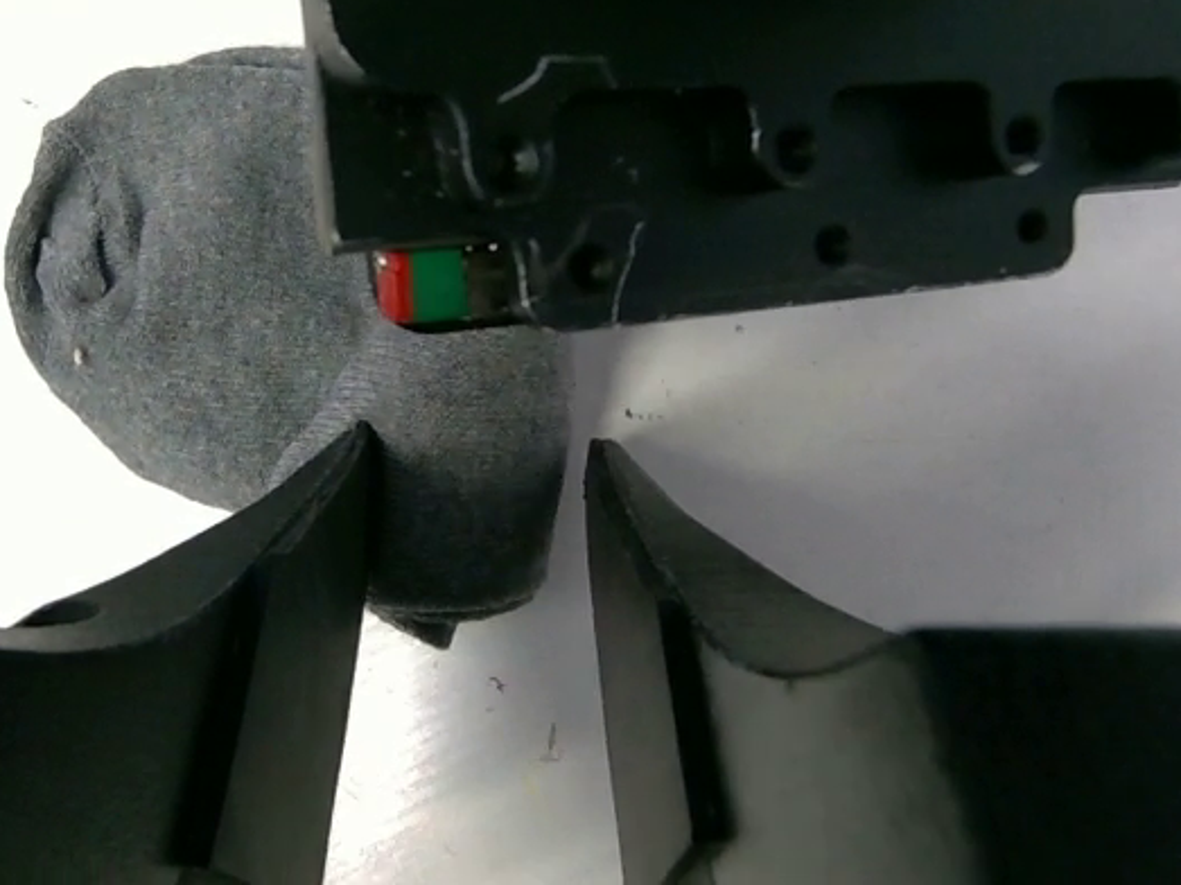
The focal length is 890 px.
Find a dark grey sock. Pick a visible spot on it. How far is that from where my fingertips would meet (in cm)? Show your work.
Where the fingertips would meet: at (483, 454), depth ≈ 14.9 cm
Dark grey sock: at (184, 303), depth ≈ 15.4 cm
Ahead = object depth - fingertip depth = 15.4 - 14.9 = 0.5 cm
Right of the fingertips ≈ -5.2 cm
Down from the fingertips ≈ -2.6 cm
Straight-line distance = √(ahead² + right² + down²) = √(0.5² + (-5.2)² + (-2.6)²) = 5.8 cm
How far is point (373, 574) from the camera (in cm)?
14.0
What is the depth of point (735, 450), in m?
0.158
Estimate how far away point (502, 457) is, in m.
0.138
